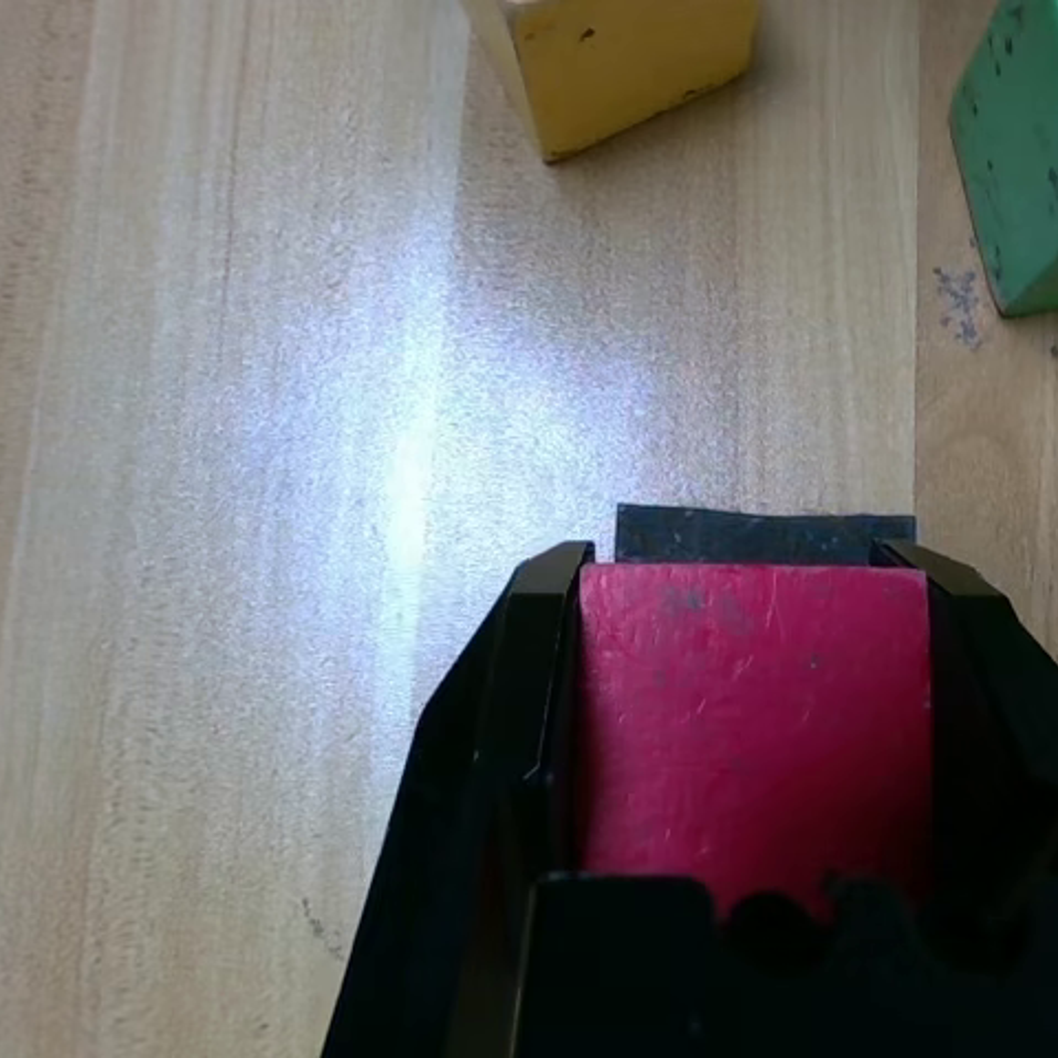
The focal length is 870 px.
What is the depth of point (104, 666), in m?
0.147
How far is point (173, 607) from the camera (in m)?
0.149
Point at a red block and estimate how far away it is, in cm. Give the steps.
Position in the image: (750, 717)
Edge pixels: (582, 735), (930, 740)
Size in the image = √((930 - 582)² + (740 - 735)²) = 348 px
True size ≈ 4.1 cm
Distance = focal length × true size / size in the image = 870 × 4.1 / 348 = 10.2 cm
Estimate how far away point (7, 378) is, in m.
0.155
